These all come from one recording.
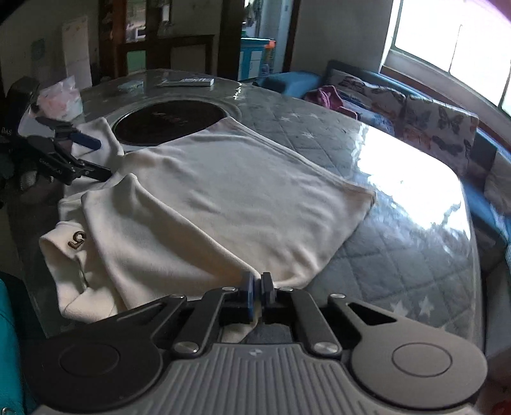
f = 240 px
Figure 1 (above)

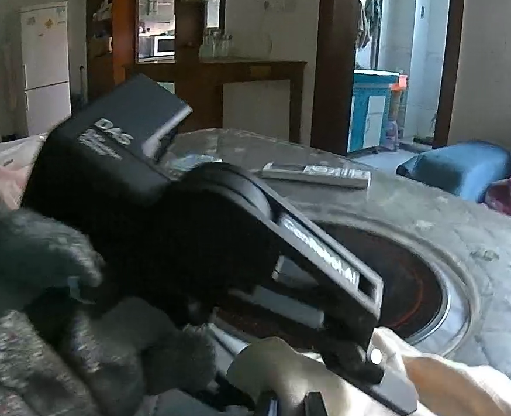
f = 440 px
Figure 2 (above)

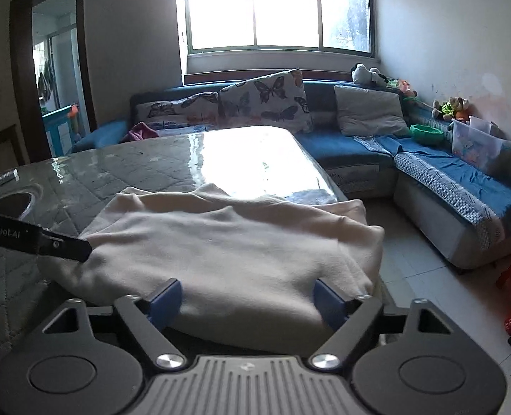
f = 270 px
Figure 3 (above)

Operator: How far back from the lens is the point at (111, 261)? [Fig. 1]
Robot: 16.7cm.
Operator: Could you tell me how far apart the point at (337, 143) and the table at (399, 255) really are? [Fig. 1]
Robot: 24.9cm.
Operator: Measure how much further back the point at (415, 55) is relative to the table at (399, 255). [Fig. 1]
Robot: 129.3cm.
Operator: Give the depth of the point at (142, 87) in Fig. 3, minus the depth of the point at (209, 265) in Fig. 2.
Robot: 159.4cm.
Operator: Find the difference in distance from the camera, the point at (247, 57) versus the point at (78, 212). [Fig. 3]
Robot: 195.8cm.
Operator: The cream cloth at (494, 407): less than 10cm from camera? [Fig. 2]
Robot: No.
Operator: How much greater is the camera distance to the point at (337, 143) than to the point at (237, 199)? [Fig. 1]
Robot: 14.6cm.
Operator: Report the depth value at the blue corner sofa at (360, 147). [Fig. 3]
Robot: 148.9cm.
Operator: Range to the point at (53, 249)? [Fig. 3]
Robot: 15.6cm.
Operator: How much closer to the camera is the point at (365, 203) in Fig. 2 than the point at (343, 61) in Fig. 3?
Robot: 179.5cm.
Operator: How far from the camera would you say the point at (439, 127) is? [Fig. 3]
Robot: 150.4cm.
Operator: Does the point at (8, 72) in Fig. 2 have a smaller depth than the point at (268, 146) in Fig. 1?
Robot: No.
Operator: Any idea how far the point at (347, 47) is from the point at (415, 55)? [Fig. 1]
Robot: 94.3cm.
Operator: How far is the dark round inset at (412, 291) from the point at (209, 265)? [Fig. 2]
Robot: 25.7cm.
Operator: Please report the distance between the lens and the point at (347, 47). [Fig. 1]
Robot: 140.0cm.
